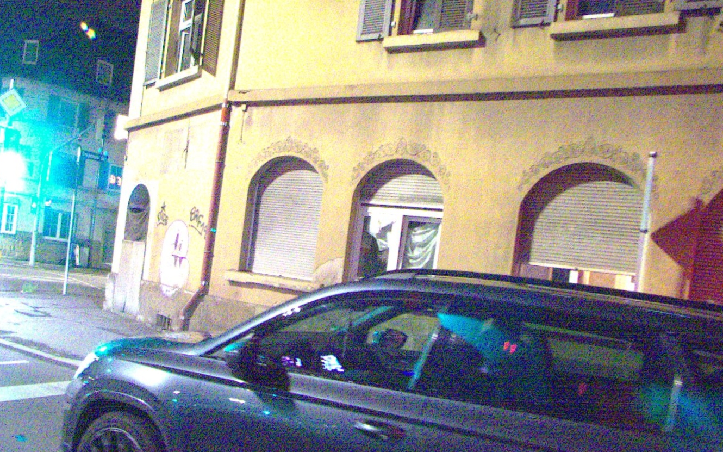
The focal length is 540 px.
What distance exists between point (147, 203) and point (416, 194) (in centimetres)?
666

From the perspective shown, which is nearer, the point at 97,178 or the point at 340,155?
the point at 340,155

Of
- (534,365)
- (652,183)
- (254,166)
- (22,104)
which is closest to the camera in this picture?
(534,365)

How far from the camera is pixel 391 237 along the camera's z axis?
25.7 ft

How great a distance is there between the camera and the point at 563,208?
22.8ft

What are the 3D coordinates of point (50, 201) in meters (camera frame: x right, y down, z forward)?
(-15.90, -1.26, 26.10)

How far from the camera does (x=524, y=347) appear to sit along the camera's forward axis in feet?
6.91

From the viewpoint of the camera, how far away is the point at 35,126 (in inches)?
1119

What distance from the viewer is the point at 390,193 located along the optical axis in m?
7.77

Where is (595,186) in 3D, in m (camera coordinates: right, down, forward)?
(2.79, -0.44, 6.87)

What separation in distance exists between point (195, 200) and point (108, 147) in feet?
83.4

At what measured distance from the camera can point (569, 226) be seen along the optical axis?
22.6ft

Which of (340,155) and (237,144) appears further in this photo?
(237,144)

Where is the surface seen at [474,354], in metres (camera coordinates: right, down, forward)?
(0.43, 0.48, 2.11)

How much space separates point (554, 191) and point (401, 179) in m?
1.96

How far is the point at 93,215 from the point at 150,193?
23350mm

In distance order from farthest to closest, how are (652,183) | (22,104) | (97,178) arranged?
(97,178), (22,104), (652,183)

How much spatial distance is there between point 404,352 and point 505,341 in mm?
1408

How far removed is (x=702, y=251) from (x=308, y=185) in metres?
4.99

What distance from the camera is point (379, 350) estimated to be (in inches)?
148

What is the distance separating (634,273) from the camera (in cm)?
660

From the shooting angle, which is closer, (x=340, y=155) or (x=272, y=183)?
(x=340, y=155)

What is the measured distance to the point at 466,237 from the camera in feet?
23.3
